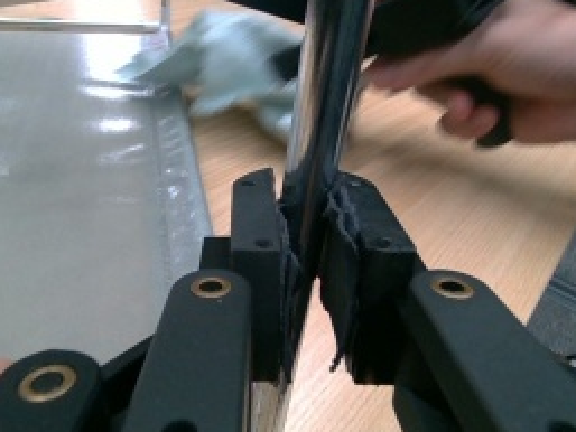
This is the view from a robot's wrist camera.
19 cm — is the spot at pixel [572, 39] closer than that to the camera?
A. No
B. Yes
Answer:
A. No
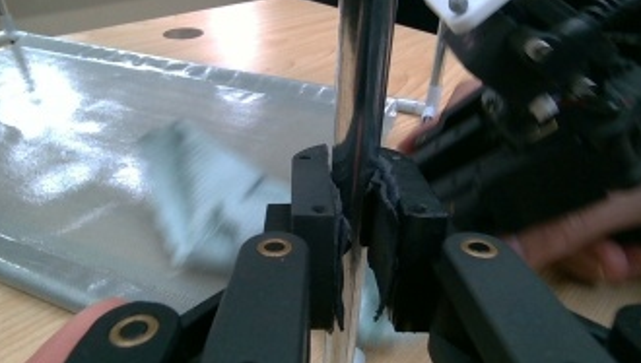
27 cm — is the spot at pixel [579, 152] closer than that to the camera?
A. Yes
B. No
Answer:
A. Yes
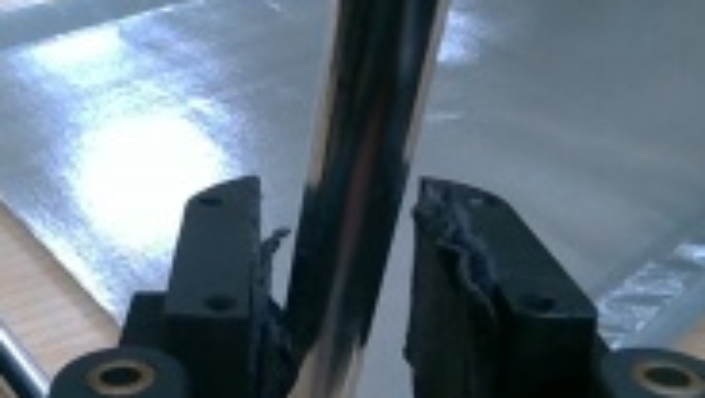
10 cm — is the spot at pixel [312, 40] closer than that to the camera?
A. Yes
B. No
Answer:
B. No
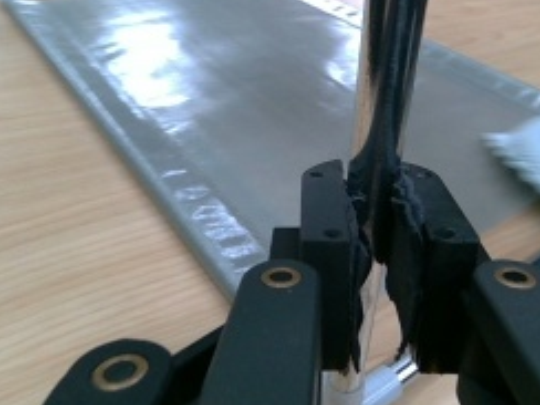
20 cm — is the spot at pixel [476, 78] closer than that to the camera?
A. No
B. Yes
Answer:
A. No
